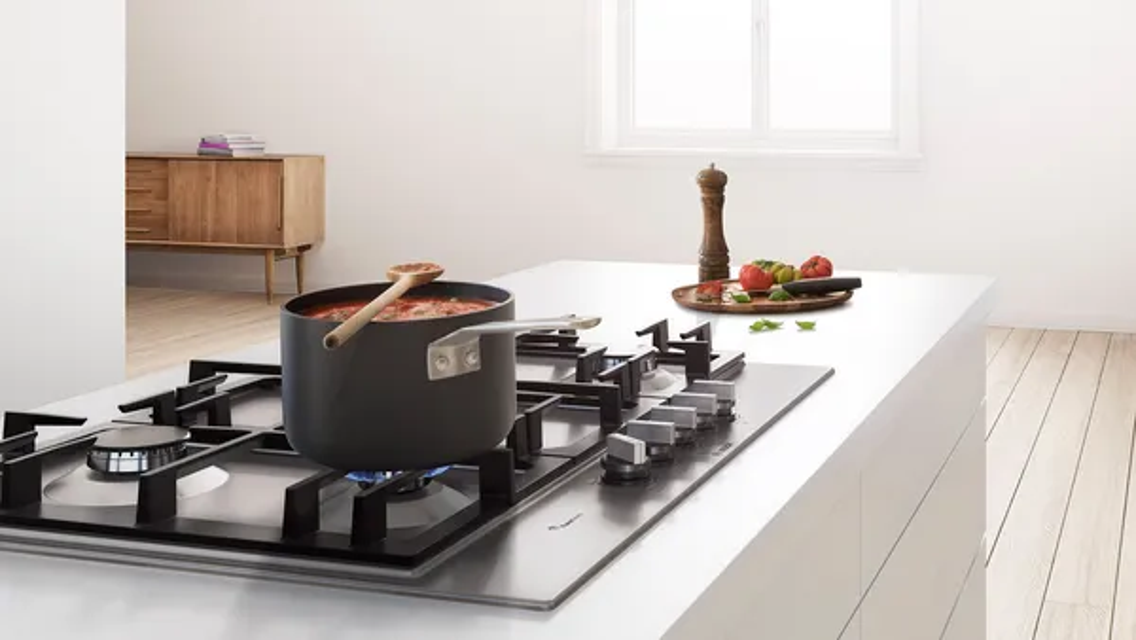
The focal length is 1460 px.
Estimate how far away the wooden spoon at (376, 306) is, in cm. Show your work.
Edge pixels: (323, 343), (436, 263)
Real size parallel to the image plane ≈ 8.6 cm
Apparent size = √((436 - 323)² + (343 - 263)²) = 138 px
Distance from the camera = focal length × real size / apparent size = 1460 × 8.6 / 138 = 91.0 cm
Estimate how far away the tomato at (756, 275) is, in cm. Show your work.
Edge pixels: (737, 278), (774, 278)
Real size parallel to the image plane ≈ 5.3 cm
Apparent size = 774 - 737 = 37 px
Distance from the camera = focal length × real size / apparent size = 1460 × 5.3 / 37 = 209.1 cm
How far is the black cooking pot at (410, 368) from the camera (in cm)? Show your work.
Edge pixels: (279, 334), (597, 324)
Real size parallel to the image plane ≈ 19.8 cm
Apparent size = √((597 - 279)² + (334 - 324)²) = 318 px
Distance from the camera = focal length × real size / apparent size = 1460 × 19.8 / 318 = 90.9 cm
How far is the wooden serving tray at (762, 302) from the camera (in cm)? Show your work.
Edge pixels: (671, 294), (848, 301)
Real size parallel to the image plane ≈ 25.1 cm
Apparent size = √((848 - 671)² + (301 - 294)²) = 177 px
Distance from the camera = focal length × real size / apparent size = 1460 × 25.1 / 177 = 207.0 cm
